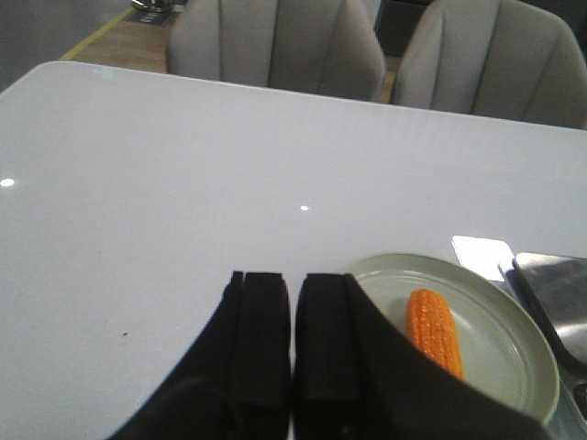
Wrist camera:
Input: Distance, point (418, 354) to the corn located at (434, 330)? [mm]
Output: About 316 mm
Input: need distance point (47, 133) to point (2, 382)
[mm]
Output: About 378 mm
Input: Which has more distance from the camera: point (47, 133) or the corn located at (434, 330)?
Output: Point (47, 133)
Input: The plate located at (514, 367) is how far from the camera? [mm]
Output: About 393 mm
Input: depth of point (54, 356)
[mm]
Output: About 352 mm
Input: If I'm looking through this camera, how far away is point (432, 162)? [mm]
Output: About 698 mm
